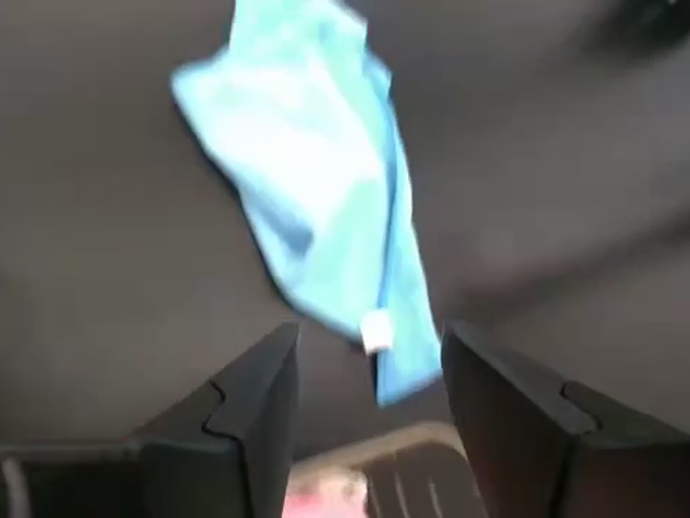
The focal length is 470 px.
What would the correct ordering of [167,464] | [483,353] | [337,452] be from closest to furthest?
[167,464], [483,353], [337,452]

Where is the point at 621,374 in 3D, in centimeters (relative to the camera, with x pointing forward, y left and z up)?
(37.5, -22.1, -9.3)

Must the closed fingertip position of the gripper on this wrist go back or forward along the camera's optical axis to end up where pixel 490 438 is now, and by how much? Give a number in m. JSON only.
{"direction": "back", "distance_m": 0.028}

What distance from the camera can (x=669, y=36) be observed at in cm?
53.7

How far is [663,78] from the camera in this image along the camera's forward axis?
50.9 cm

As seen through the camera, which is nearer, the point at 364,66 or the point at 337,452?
the point at 337,452

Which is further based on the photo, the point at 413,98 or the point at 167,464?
the point at 413,98

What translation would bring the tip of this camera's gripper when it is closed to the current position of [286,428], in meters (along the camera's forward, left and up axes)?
(-0.024, 0.018, -0.011)

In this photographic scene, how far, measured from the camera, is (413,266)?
1.093 ft

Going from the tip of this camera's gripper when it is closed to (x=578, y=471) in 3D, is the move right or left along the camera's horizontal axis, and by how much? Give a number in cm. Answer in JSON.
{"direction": "right", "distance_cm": 2.2}

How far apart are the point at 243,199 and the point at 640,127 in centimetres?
41.0

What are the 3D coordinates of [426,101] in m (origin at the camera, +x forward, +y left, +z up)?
(0.403, -0.070, 0.135)

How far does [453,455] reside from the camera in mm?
314

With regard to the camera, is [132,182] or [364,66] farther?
[364,66]

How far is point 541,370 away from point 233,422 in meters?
0.052

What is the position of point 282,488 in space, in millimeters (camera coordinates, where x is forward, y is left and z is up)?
(83, 11, -42)

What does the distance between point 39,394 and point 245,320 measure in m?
0.123

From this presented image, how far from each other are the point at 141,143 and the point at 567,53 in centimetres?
41.9

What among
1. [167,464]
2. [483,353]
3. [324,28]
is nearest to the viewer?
[167,464]

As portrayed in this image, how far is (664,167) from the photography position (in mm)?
466

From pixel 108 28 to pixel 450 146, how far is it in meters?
0.280

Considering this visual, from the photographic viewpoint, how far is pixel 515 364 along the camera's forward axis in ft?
0.270

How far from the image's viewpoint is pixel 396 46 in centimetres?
41.3

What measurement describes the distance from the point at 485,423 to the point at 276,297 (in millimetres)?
239

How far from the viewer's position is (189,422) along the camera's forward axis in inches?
2.37

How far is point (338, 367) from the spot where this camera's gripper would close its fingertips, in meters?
0.206

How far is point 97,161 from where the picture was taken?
304 mm
